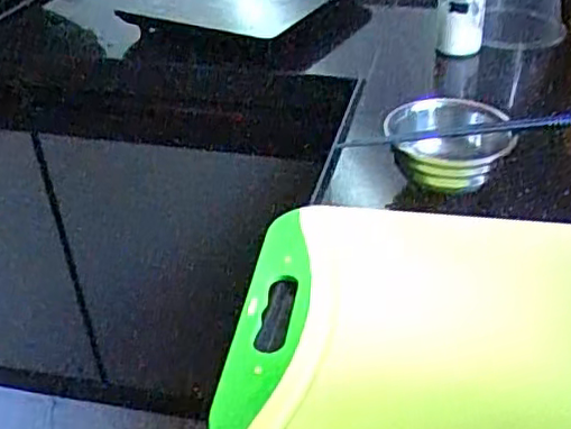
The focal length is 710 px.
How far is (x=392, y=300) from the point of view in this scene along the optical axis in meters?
0.684

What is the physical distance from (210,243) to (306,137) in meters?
0.314

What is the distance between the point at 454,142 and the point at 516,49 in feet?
1.305

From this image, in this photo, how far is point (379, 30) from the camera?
3.222 ft

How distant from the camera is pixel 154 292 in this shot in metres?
1.497

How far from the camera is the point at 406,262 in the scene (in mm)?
698

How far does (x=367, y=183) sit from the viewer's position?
764 millimetres

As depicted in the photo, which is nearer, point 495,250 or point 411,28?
point 495,250

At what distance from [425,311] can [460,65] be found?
47.6 centimetres

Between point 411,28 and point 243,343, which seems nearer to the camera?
point 243,343

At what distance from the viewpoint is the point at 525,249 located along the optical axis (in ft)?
2.248

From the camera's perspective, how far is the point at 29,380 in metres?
1.708

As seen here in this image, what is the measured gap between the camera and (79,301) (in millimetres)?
1572

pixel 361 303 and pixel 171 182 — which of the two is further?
pixel 171 182

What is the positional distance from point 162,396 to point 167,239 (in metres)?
0.467

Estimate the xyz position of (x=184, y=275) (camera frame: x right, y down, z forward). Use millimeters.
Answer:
(-199, 121, 1418)

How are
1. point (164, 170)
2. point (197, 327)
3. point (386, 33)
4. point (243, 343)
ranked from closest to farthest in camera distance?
point (243, 343), point (386, 33), point (164, 170), point (197, 327)

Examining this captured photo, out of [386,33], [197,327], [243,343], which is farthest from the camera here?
[197,327]

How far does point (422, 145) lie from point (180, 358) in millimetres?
1036

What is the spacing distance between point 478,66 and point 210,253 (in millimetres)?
609

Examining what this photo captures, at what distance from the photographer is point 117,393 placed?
66.15 inches

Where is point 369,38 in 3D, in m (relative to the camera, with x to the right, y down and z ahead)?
(0.120, -0.251, 1.012)

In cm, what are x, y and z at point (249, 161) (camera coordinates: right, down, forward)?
(-5.5, -8.1, 108.9)
